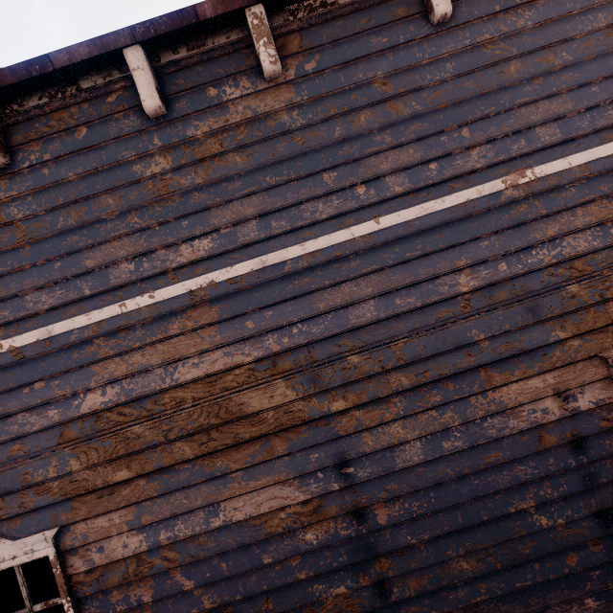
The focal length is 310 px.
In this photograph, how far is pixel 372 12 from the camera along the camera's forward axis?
2754mm

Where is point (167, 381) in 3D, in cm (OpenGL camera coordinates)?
(-123, -67, -271)

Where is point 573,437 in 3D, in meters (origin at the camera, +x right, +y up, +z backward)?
(2.31, -1.13, -2.66)

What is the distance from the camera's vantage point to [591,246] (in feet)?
8.80

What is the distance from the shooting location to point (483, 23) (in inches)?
108

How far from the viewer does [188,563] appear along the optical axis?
2.69 m

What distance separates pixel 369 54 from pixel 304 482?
12.6 ft

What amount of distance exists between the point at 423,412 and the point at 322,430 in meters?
0.91

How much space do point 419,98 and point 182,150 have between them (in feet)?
7.11

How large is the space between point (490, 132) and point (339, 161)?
1.36 meters

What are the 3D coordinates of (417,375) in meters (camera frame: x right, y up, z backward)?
(0.97, -0.61, -2.69)

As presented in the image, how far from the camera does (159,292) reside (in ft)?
8.92

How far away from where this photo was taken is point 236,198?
108 inches

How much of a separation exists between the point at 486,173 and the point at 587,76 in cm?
124

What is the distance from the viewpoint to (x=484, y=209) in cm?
270

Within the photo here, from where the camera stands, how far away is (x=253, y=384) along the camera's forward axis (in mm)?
2717

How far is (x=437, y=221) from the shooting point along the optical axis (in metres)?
2.70

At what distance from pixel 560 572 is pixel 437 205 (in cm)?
334
